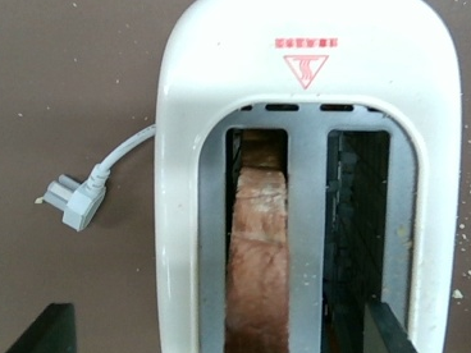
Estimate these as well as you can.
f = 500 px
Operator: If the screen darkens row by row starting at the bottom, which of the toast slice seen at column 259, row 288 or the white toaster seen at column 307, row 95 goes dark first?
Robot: the toast slice
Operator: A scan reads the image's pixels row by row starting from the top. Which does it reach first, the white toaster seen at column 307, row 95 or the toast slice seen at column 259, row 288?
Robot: the white toaster
